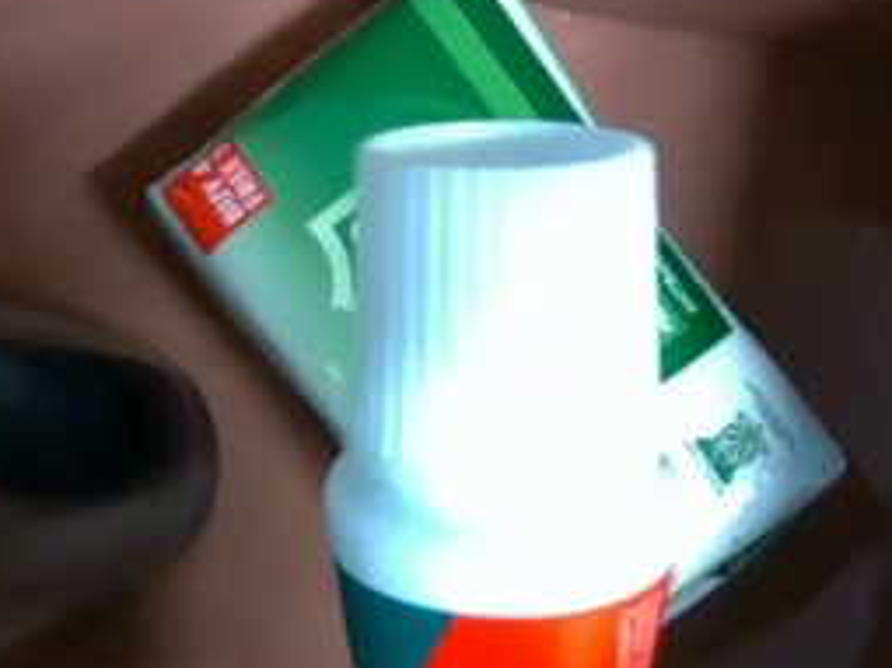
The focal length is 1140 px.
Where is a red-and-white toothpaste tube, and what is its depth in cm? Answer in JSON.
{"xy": [494, 487], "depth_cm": 5.7}
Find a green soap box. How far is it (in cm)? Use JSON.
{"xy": [446, 57], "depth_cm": 14.4}
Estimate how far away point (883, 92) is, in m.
0.17
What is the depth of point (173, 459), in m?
0.16
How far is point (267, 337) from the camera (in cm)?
15.1
